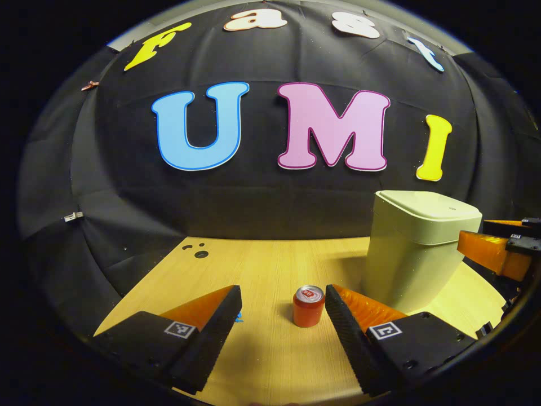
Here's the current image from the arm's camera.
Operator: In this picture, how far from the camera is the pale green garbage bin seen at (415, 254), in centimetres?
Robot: 19.3 centimetres
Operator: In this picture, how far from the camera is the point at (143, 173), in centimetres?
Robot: 56.4 centimetres
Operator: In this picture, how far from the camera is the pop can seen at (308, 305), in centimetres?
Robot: 26.6 centimetres
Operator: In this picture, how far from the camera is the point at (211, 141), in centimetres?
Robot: 50.9 centimetres
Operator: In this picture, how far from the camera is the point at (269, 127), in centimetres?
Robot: 48.7 centimetres
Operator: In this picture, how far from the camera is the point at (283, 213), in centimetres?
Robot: 61.8 centimetres
